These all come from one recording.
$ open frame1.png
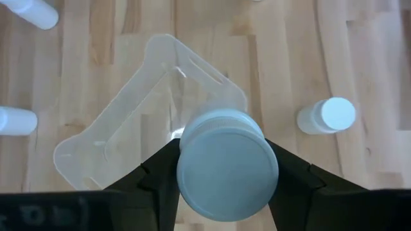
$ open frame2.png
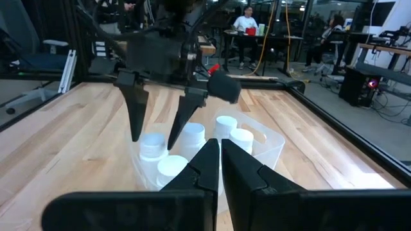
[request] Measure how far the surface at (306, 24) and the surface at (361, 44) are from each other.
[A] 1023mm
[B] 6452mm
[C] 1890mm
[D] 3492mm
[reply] A
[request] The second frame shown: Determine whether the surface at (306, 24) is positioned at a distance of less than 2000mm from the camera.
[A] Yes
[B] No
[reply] B
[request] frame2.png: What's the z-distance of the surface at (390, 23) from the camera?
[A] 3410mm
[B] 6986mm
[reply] A
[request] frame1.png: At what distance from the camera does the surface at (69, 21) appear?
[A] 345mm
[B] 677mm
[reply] A
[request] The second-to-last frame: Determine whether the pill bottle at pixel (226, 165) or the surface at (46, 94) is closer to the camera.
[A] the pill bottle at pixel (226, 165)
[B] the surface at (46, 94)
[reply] A
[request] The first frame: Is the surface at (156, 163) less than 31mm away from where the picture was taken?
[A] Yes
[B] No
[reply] B
